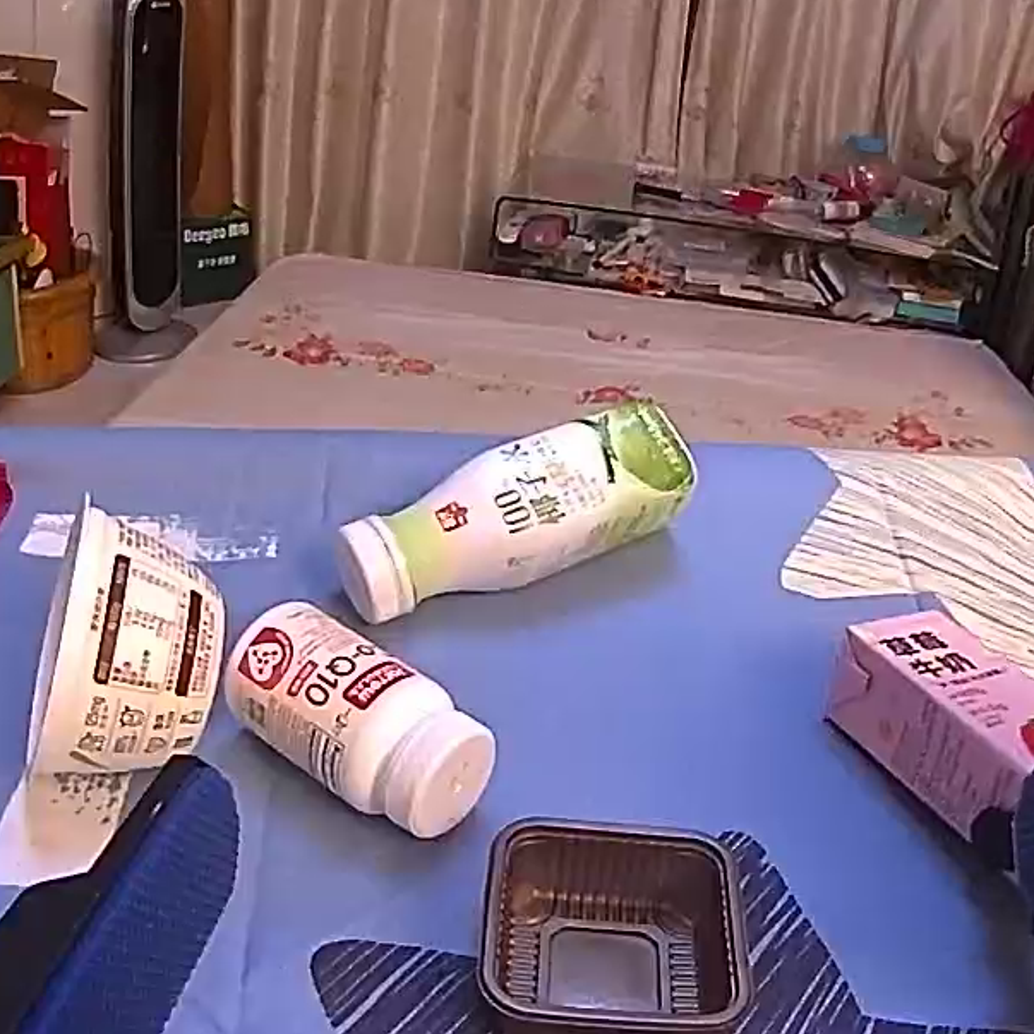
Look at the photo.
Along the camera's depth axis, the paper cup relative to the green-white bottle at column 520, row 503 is closer.
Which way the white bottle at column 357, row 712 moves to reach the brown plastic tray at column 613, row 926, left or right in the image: right.
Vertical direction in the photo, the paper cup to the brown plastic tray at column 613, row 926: down.
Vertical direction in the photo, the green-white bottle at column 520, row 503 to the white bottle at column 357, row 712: down.
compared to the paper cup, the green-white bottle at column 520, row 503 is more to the right in this shot.
